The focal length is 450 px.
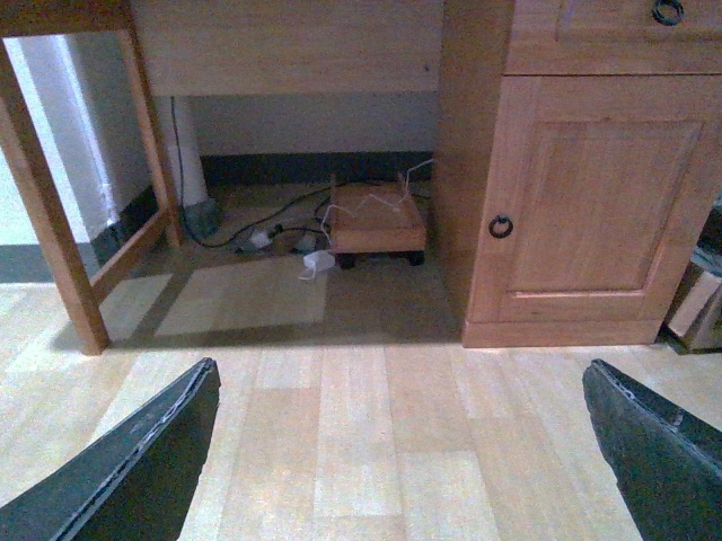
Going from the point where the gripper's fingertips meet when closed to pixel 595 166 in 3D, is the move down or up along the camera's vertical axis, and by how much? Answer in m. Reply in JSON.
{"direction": "up", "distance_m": 0.207}

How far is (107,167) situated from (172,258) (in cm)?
28.9

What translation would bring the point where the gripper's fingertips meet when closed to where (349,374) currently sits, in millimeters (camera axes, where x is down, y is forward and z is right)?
(170, 776, -32)

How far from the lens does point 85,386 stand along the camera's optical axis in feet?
2.809

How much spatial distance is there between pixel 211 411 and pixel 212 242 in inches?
52.16

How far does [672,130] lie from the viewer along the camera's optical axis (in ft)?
2.357

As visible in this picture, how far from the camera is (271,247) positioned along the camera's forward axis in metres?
1.305

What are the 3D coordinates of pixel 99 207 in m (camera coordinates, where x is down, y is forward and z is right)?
(-0.171, 1.121, -0.658)

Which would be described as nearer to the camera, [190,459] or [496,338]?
[190,459]

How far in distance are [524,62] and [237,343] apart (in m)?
0.747

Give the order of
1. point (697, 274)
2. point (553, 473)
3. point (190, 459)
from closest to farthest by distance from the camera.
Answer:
1. point (190, 459)
2. point (553, 473)
3. point (697, 274)

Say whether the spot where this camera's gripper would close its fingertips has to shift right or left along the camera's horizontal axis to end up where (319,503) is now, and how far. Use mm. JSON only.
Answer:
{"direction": "left", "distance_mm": 69}

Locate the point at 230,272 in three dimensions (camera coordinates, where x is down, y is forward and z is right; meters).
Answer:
(-0.010, 1.197, -0.348)

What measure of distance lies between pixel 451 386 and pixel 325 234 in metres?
0.641

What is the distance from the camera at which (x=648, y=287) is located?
870 millimetres

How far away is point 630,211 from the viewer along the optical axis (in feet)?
2.593

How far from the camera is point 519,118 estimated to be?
27.78 inches

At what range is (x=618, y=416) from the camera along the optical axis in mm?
88

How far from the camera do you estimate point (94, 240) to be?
3.660ft

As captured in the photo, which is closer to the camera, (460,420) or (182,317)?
(460,420)

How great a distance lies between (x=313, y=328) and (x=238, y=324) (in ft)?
0.560

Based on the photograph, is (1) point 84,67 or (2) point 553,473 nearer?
(2) point 553,473

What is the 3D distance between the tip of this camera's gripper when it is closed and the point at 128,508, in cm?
5.6

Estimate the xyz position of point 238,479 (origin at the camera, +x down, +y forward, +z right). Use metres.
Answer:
(0.313, 0.685, -0.188)

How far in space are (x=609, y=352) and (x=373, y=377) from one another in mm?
487

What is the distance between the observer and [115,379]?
0.870 meters

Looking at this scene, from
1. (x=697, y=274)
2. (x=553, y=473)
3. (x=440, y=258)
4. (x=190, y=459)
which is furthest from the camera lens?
(x=440, y=258)
